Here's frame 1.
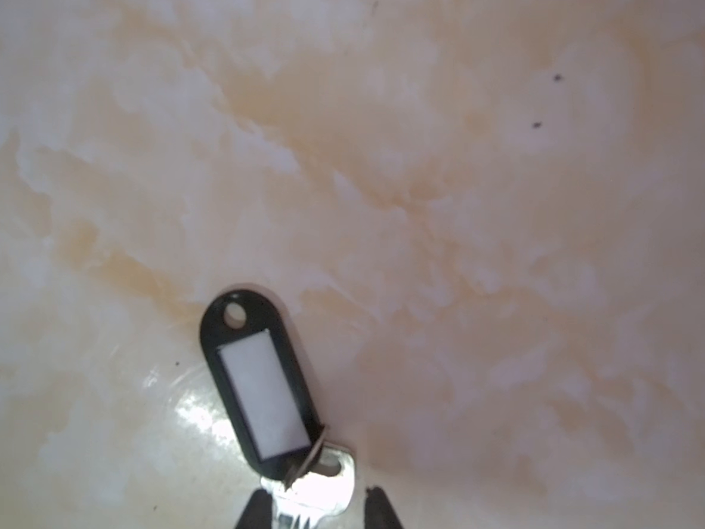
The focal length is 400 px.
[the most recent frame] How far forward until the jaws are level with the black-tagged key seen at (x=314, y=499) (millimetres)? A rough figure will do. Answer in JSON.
{"estimate_mm": 11}
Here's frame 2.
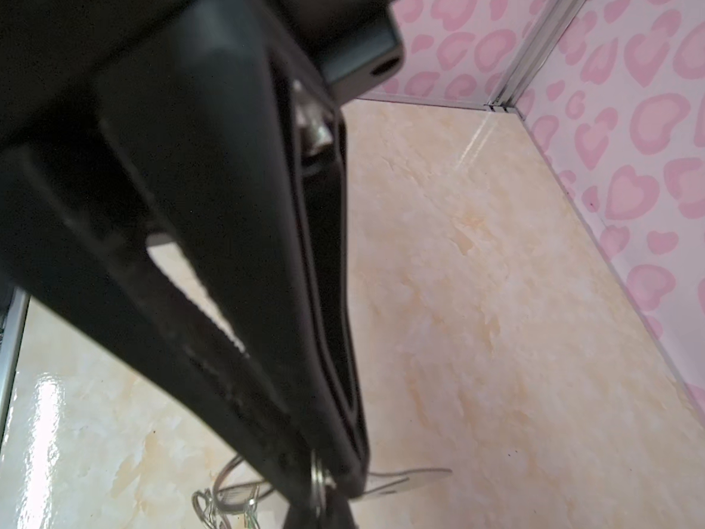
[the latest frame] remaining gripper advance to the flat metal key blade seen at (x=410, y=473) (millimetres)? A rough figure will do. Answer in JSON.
{"estimate_mm": 189}
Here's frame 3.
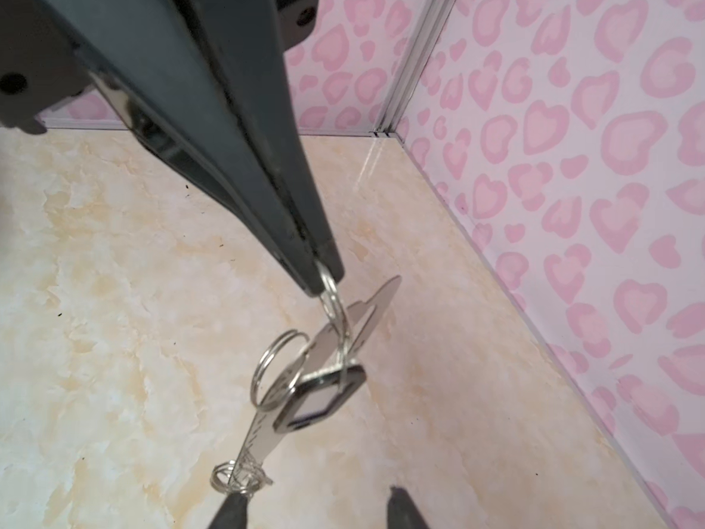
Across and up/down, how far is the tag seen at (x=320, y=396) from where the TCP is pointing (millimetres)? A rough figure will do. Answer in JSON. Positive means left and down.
{"left_mm": -2, "down_mm": -15}
